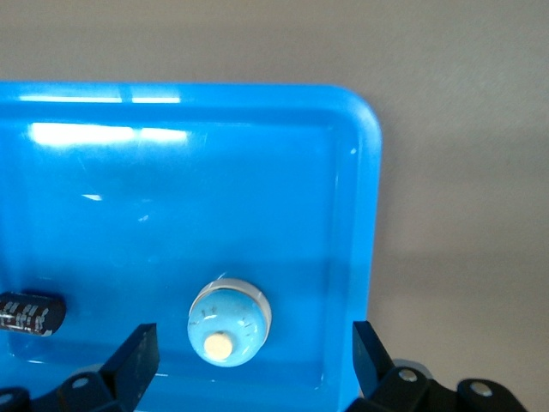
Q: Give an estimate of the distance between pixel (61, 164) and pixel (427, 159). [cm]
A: It comes to 27.7 centimetres.
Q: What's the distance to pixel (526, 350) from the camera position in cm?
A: The depth is 25.5 centimetres.
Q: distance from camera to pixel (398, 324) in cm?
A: About 26.0 centimetres.
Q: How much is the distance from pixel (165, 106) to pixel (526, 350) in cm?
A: That's roughly 32.2 centimetres.
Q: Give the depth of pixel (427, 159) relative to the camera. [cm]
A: Depth: 23.3 centimetres.
